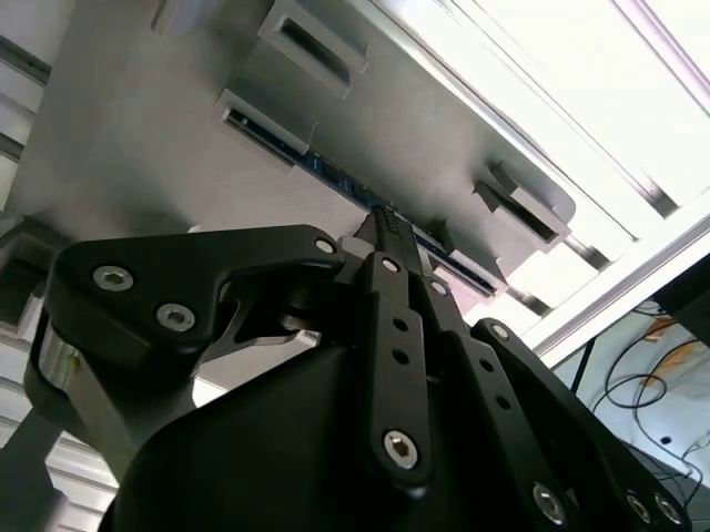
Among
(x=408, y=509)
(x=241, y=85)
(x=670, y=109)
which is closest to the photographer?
(x=408, y=509)

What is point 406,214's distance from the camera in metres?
0.206

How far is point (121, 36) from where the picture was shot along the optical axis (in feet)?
0.532

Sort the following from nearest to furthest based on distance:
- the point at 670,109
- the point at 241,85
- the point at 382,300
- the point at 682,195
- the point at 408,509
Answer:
the point at 408,509 < the point at 382,300 < the point at 241,85 < the point at 670,109 < the point at 682,195

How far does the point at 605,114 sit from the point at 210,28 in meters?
0.165

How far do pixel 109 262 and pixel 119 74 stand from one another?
125 mm

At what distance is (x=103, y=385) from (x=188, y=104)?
0.136 meters

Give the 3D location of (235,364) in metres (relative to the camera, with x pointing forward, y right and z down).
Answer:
(0.257, -0.069, 0.060)

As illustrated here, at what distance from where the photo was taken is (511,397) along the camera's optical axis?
90 mm

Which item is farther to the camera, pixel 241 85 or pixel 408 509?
pixel 241 85

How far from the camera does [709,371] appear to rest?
1320 mm

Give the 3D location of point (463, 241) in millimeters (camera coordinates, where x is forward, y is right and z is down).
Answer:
(205, 51, -10)

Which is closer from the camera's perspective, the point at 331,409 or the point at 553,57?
the point at 331,409

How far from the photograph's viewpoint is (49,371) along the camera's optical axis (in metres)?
0.081

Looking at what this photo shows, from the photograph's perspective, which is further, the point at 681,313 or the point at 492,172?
the point at 681,313

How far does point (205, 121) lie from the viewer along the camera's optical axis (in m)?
0.180

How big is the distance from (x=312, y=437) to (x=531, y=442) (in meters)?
0.040

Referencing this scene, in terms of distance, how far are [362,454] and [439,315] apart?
0.192 ft

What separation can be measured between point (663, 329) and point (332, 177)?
54.32 inches

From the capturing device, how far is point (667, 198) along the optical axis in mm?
212

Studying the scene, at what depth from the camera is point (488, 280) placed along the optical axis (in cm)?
20.0

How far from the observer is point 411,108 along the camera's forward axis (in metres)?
0.179

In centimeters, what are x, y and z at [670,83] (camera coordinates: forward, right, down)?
(18.1, 13.2, -7.5)
